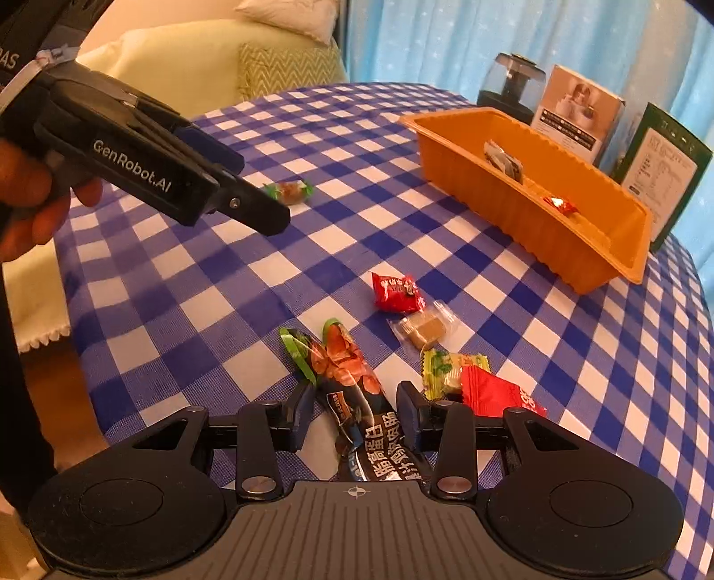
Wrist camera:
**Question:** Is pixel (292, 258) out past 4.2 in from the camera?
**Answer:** yes

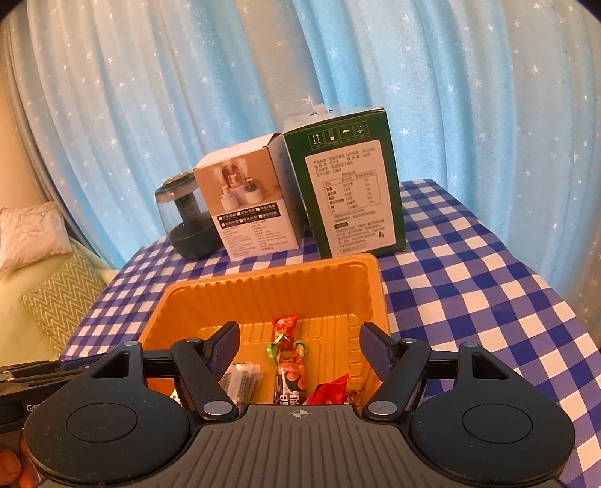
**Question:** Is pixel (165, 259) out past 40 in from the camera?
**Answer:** no

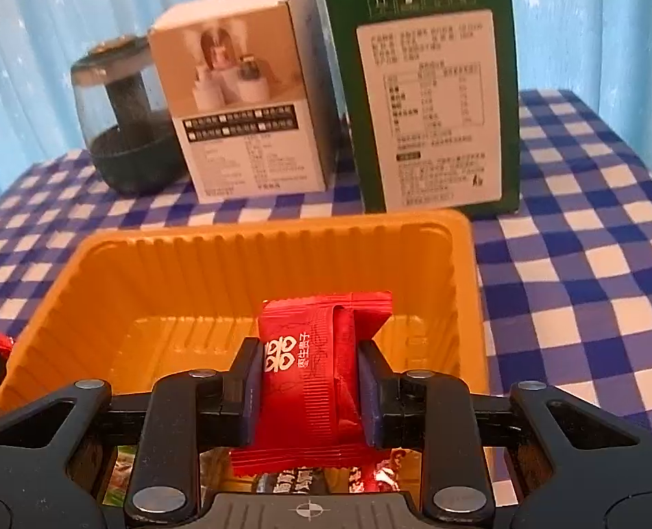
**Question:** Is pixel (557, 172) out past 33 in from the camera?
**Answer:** no

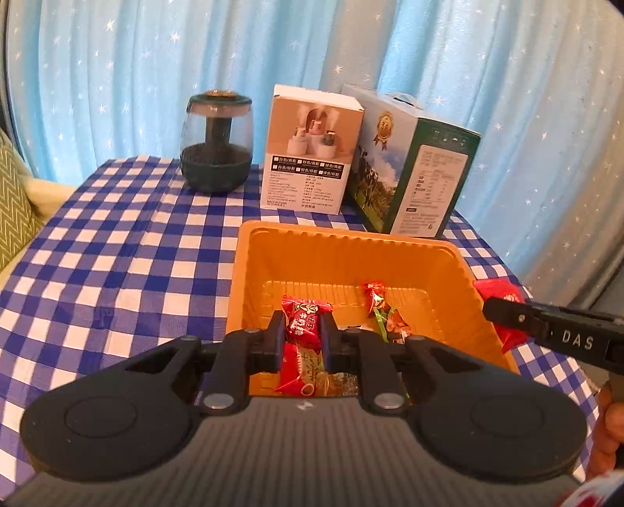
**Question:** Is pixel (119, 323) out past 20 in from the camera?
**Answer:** no

